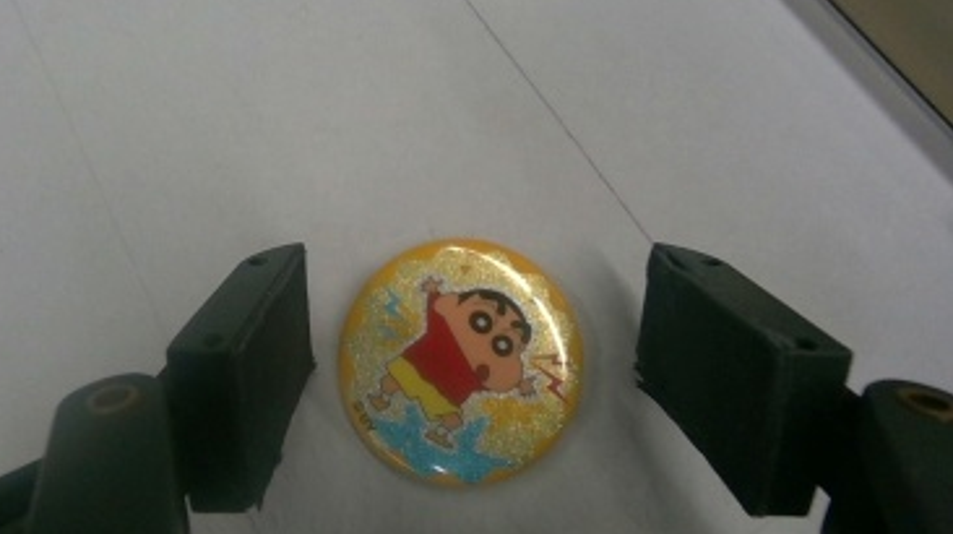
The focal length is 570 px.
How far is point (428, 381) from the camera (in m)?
0.099
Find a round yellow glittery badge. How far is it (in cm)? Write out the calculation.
Position in the image: (459, 350)
Edges: (462, 240), (462, 483)
Size in the image = 483 − 240 = 243 px
Real size ≈ 4.2 cm
Depth = focal length × real size ÷ size in the image = 570 × 4.2 ÷ 243 = 9.9 cm
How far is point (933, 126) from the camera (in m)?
0.122
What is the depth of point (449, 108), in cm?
12.4
